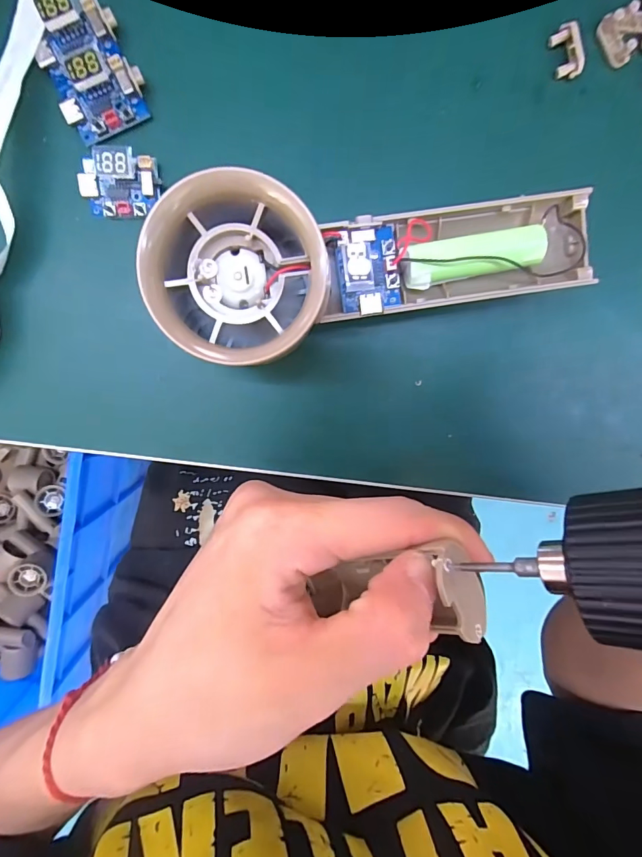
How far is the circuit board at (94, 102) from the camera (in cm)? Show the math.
Edges: (79, 50), (119, 134)
Real span: about 3.6 cm
Span in the image = sqrt((119 - 79)^2 + (134 - 50)^2) = 93 px
Focal length: about 420 px
Distance from the camera = focal length * real span / span in the image = 420 * 3.6 / 93 = 16.3 cm
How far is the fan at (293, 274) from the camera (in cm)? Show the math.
Edges: (134, 265), (592, 268)
Real span: about 17.2 cm
Span in the image = sqrt((592 - 134)^2 + (268 - 265)^2) = 458 px
Distance from the camera = focal length * real span / span in the image = 420 * 17.2 / 458 = 15.8 cm
